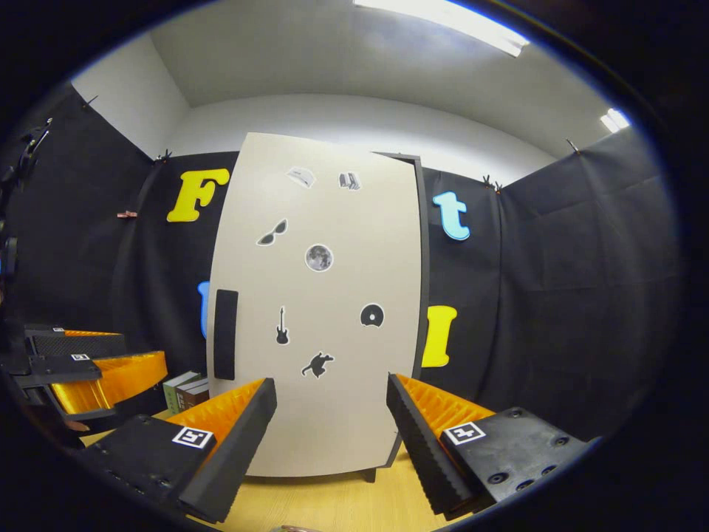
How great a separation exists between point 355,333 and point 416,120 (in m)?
1.770

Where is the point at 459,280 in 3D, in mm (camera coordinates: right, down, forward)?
(473, 70, 993)

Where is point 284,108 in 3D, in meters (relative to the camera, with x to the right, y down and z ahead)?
(-0.447, -1.282, 1.273)

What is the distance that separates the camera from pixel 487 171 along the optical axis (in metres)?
1.261

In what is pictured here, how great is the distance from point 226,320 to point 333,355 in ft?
0.621

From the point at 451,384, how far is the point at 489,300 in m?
0.477

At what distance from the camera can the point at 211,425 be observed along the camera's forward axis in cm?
6.9

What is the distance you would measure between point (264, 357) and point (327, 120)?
5.367 ft

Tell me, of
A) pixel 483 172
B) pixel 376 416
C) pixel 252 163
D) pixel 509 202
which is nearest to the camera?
pixel 376 416

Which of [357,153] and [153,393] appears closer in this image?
[357,153]

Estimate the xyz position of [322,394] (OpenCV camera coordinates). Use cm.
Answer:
(-4.8, 24.6, 34.4)

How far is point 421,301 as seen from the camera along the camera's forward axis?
15.96 inches

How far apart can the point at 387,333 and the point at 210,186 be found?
97.3 centimetres

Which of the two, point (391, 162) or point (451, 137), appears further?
point (451, 137)

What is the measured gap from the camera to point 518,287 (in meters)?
0.928

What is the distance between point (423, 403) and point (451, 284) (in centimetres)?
96.3

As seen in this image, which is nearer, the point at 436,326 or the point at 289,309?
the point at 289,309

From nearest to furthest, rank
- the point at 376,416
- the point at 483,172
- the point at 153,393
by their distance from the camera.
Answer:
1. the point at 376,416
2. the point at 153,393
3. the point at 483,172

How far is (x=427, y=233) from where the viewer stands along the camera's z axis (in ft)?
1.433

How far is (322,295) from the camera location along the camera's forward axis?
378 millimetres

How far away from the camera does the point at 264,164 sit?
0.413 metres

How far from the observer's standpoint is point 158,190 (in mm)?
795

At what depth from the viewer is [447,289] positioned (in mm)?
974
